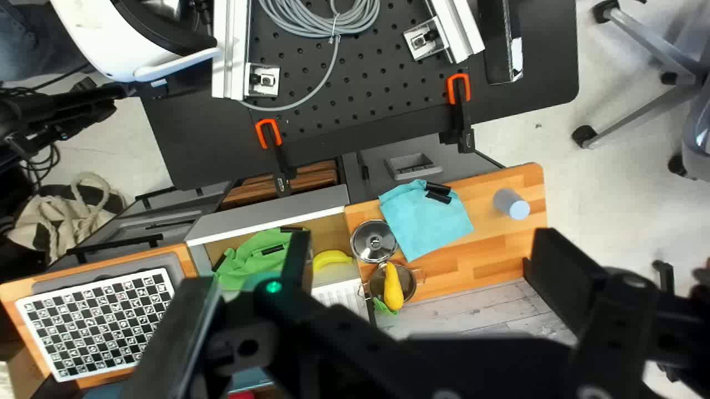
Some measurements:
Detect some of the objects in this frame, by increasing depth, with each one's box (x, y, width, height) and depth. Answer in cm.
1. blue cloth: [379, 180, 95, 82], 76.5 cm
2. yellow squash: [384, 262, 20, 49], 80.0 cm
3. black and white checkerboard: [16, 268, 158, 114], 81.2 cm
4. metal pot lid: [351, 219, 47, 44], 81.3 cm
5. metal pot: [361, 262, 65, 41], 83.1 cm
6. green cloth: [215, 228, 76, 62], 90.6 cm
7. yellow banana: [313, 250, 39, 21], 92.7 cm

